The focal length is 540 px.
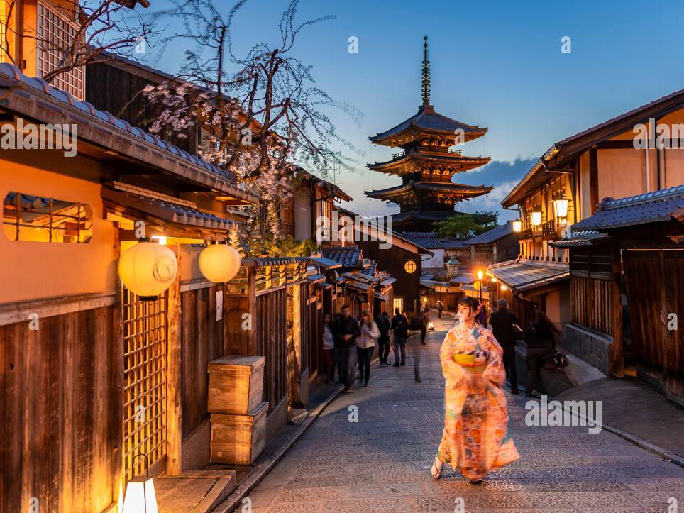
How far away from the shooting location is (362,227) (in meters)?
35.9

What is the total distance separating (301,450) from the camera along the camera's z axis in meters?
8.28

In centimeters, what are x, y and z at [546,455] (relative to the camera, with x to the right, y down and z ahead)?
(274, 266, 715)

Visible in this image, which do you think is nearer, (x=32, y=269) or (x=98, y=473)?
(x=32, y=269)

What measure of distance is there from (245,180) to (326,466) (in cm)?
704

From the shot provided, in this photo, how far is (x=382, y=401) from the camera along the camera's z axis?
11960 millimetres

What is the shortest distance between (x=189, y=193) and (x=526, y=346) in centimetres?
826

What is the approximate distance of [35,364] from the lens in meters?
3.74

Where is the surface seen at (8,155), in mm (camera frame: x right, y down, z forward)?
(-2152, -650, 3562)

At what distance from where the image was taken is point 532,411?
34.4 feet

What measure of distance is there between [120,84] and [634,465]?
12354mm

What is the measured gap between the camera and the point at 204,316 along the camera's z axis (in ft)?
23.6

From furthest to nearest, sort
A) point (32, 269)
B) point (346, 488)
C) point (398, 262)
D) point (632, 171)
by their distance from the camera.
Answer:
point (398, 262), point (632, 171), point (346, 488), point (32, 269)

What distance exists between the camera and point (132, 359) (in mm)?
5549

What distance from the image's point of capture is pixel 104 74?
40.8 feet

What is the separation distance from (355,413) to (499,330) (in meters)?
3.65

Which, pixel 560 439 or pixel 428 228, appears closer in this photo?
pixel 560 439

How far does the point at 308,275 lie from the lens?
13.2 metres

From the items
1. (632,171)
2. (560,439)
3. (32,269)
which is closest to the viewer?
(32,269)

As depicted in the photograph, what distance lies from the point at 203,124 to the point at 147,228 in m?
7.98

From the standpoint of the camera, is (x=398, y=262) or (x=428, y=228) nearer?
(x=398, y=262)

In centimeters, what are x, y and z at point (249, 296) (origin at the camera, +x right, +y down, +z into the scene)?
(-136, 59, 800)

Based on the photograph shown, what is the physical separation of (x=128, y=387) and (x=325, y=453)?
3429 mm
